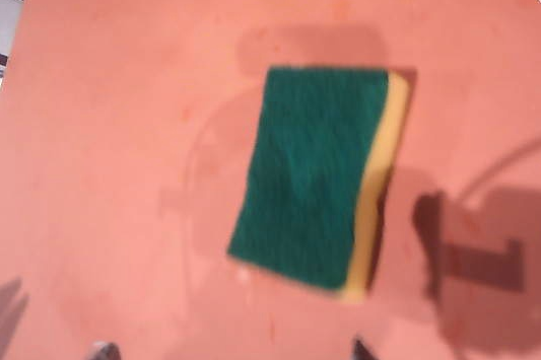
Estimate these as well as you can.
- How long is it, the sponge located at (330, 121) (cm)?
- 10.2 centimeters
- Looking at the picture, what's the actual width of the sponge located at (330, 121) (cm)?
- 6.9 centimeters
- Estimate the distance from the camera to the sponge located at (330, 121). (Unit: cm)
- 21.9 centimeters
